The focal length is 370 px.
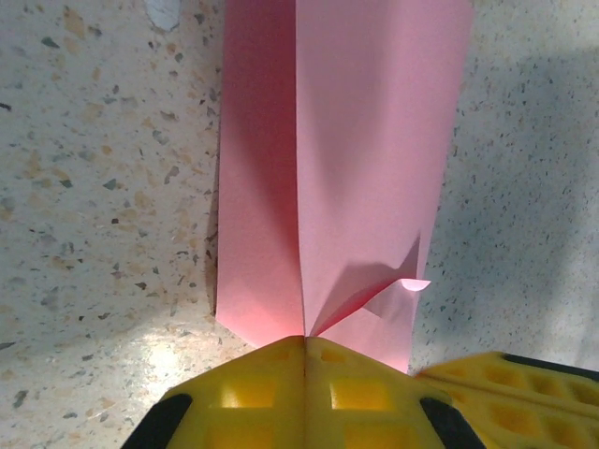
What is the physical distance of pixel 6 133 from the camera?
0.07 m

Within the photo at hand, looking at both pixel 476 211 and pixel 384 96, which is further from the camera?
pixel 476 211

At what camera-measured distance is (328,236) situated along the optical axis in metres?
0.12

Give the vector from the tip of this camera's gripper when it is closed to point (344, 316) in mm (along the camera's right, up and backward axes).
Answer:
(16, -1, -47)

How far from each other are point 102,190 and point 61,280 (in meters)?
0.02

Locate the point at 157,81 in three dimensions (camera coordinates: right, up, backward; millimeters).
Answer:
(-33, 33, -83)

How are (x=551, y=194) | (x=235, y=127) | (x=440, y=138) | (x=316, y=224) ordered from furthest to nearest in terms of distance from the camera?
(x=551, y=194) > (x=440, y=138) > (x=316, y=224) > (x=235, y=127)

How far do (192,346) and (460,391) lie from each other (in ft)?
0.27

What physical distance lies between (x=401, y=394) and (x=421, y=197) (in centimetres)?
9.8

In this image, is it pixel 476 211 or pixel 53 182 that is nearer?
pixel 53 182

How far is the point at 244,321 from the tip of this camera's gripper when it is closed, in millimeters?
28

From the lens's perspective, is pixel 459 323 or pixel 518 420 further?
pixel 459 323

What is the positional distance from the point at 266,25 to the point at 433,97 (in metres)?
0.07

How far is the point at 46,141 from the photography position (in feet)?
0.24

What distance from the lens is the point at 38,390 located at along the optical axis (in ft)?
0.28

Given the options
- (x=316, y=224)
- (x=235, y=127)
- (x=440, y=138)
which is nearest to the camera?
(x=235, y=127)

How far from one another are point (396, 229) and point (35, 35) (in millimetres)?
122

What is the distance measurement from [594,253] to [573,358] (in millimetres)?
116

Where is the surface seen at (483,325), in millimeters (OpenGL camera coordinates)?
(109, -61, -215)

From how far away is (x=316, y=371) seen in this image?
7.2cm

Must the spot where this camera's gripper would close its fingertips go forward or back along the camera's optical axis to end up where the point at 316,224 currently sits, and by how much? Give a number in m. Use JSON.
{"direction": "forward", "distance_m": 0.027}

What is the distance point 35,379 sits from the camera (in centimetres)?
8.4

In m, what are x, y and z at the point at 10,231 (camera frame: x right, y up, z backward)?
(-0.060, -0.002, -0.074)

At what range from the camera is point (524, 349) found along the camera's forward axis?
266 millimetres

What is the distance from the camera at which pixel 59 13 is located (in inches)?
2.77

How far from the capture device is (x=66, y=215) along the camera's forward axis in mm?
79

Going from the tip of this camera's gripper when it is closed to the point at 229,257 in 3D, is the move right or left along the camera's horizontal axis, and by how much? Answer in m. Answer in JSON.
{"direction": "left", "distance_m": 0.021}
